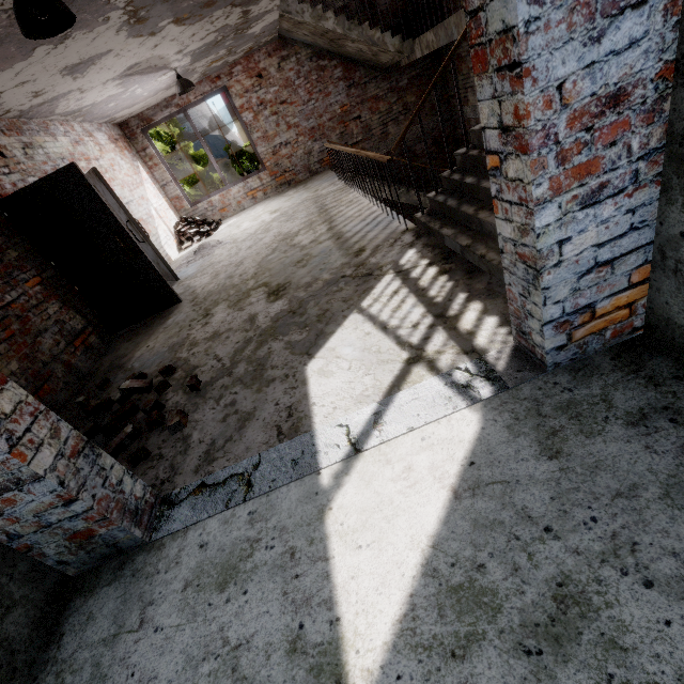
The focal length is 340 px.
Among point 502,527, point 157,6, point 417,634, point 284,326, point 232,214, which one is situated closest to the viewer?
point 417,634

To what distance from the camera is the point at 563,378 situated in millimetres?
1731

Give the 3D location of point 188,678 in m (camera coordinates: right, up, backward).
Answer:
(-0.61, -1.34, -1.36)

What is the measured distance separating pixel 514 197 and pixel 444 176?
8.49 ft

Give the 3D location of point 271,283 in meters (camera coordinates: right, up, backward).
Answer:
(-0.92, 0.76, -4.47)

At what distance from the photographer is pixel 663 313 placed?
159 cm

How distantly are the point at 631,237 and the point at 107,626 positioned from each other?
118 inches

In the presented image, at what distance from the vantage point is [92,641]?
1.64 metres

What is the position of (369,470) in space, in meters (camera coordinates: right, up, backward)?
(0.14, -0.66, -1.76)

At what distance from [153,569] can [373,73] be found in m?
11.6

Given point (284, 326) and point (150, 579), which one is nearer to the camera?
point (150, 579)

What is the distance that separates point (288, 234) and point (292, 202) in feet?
8.94

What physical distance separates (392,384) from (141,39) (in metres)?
6.24

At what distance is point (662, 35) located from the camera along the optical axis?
1.08 metres

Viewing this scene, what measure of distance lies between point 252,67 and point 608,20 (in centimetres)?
1046

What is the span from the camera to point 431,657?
113 cm

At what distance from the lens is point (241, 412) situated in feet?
8.43

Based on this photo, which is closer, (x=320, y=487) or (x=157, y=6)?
(x=320, y=487)

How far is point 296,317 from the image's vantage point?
342 centimetres

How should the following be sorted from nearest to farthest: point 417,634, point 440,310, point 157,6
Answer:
point 417,634
point 440,310
point 157,6

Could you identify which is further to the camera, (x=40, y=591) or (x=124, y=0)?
(x=124, y=0)

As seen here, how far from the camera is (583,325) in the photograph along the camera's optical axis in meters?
1.66

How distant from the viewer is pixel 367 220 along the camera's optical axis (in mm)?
4953
